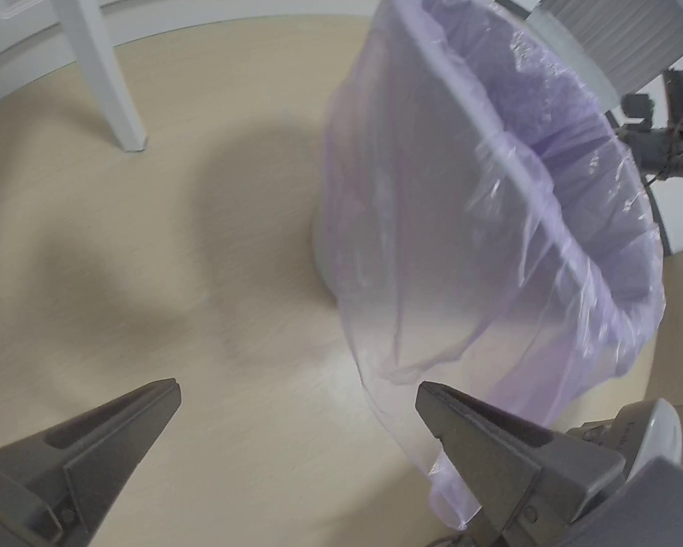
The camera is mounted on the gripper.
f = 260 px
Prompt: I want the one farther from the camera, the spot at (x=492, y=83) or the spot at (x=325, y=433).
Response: The spot at (x=325, y=433) lies farther out.

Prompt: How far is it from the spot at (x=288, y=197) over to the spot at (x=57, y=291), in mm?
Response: Just about 284 mm.

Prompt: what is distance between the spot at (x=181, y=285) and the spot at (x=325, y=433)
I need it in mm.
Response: Straight line: 213 mm.

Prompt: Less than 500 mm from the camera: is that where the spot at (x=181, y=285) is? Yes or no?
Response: yes

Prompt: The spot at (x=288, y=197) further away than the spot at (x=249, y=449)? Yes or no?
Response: yes

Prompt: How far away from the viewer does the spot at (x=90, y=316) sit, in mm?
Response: It's 190 mm away.

